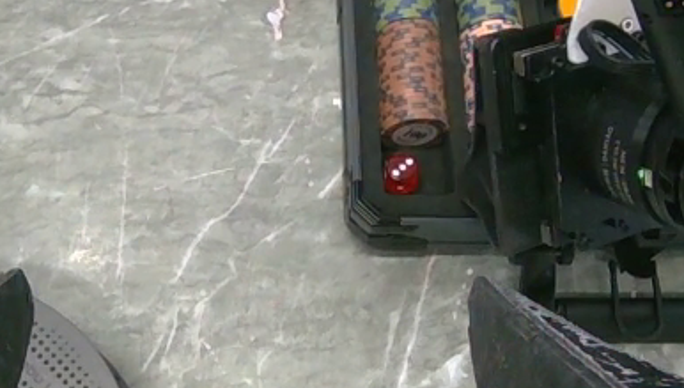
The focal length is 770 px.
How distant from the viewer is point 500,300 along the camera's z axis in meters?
0.132

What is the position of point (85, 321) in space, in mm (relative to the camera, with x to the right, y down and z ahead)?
(-150, 75, 435)

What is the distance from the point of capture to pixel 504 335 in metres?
0.128

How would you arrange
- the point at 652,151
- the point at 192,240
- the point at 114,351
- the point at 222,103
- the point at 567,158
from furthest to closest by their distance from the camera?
the point at 222,103 > the point at 192,240 > the point at 114,351 > the point at 567,158 > the point at 652,151

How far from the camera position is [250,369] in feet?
1.428

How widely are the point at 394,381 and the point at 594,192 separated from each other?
17.6cm

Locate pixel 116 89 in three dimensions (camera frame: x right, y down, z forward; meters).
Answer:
(-0.150, -0.069, 0.497)

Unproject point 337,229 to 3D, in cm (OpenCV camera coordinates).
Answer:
(-0.4, 2.2, 47.5)

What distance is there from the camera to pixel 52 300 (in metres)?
0.438

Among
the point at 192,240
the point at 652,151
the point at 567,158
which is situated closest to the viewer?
the point at 652,151

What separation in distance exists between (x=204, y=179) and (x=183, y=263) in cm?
5.6

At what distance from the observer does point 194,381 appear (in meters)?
0.429

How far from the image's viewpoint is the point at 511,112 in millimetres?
326

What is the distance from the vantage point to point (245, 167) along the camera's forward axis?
48.5 cm

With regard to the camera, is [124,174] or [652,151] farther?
[124,174]

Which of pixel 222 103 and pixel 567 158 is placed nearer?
pixel 567 158

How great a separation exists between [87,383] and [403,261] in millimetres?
202

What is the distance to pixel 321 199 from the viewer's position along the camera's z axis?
0.482 meters

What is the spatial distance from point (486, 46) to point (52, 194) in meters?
0.285

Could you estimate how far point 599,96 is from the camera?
312 mm

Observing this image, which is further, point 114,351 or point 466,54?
point 466,54

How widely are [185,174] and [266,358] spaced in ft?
0.418
